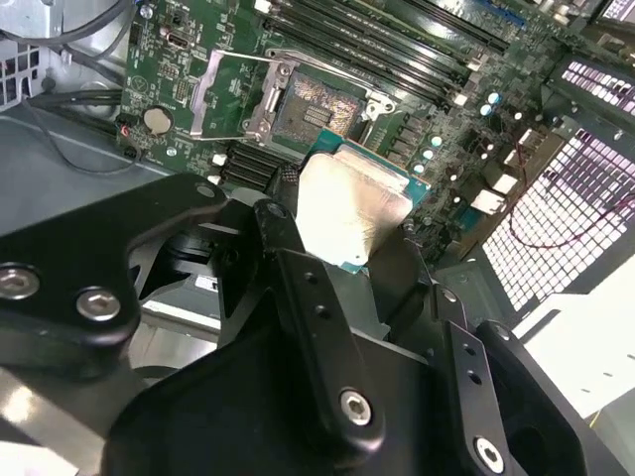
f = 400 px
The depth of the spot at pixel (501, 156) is 30.7 centimetres.
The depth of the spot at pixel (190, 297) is 23.3 centimetres.
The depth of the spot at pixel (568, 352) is 46.8 centimetres.
